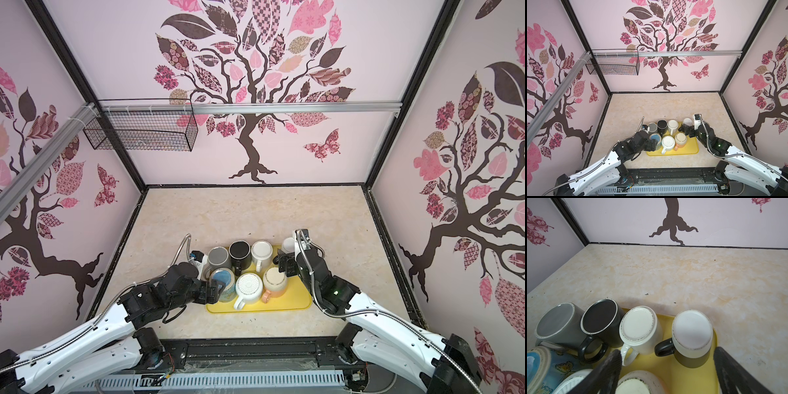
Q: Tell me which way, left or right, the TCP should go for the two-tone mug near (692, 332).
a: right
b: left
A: a: right
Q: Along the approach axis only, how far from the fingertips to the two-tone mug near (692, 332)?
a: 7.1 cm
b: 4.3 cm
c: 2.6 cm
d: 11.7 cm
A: a: 7.1 cm
